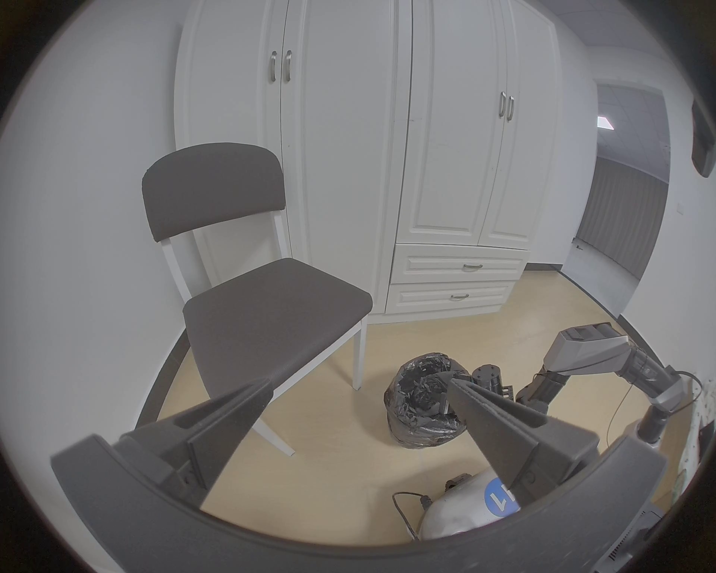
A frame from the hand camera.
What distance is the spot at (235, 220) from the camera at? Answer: Maybe 60.1 cm.
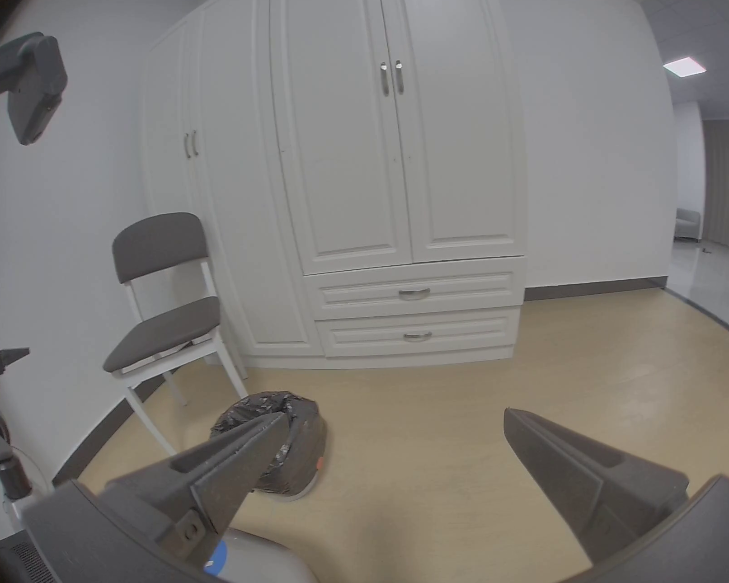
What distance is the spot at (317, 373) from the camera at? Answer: Maybe 101.6 cm.
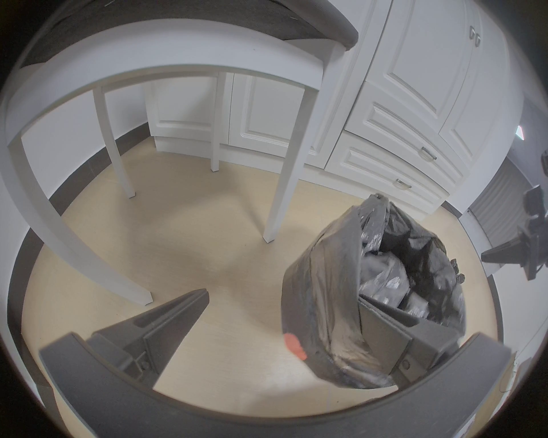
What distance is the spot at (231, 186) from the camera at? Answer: Maybe 51.6 cm.
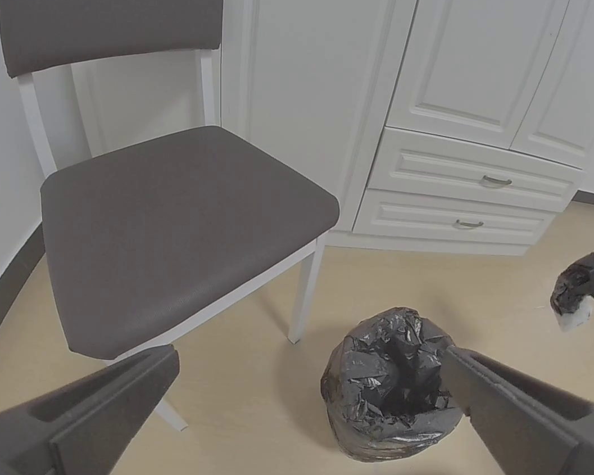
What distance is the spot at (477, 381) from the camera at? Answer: Maybe 7.4 cm.
